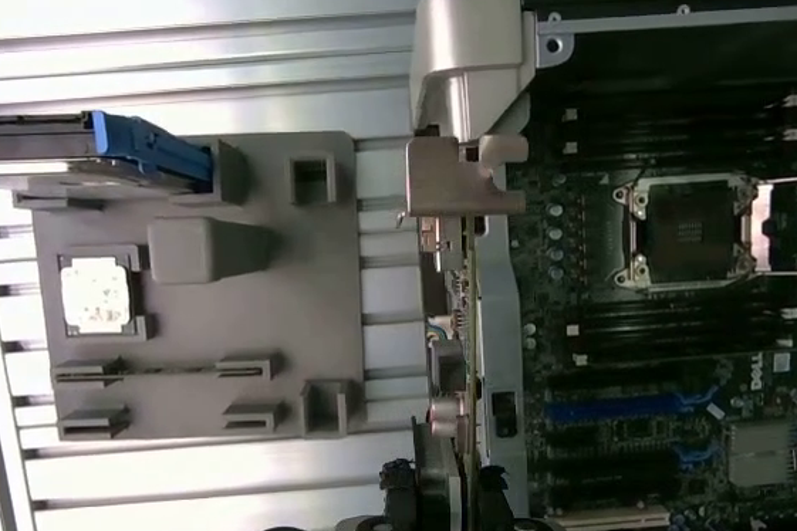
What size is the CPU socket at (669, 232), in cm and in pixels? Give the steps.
Real size ≈ 8.4 cm
Edges: (626, 233), (749, 231)
Size in the image = sqrt((749 - 626)^2 + (233 - 231)^2) = 123 px
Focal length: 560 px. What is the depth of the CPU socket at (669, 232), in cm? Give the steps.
Depth = focal length * real size / size in the image = 560 * 8.4 / 123 = 38.2 cm
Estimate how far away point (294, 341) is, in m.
0.39
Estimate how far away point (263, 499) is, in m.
0.41
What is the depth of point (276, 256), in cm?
38.3
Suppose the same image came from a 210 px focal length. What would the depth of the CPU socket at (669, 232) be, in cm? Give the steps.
Depth = focal length * real size / size in the image = 210 * 8.4 / 123 = 14.3 cm
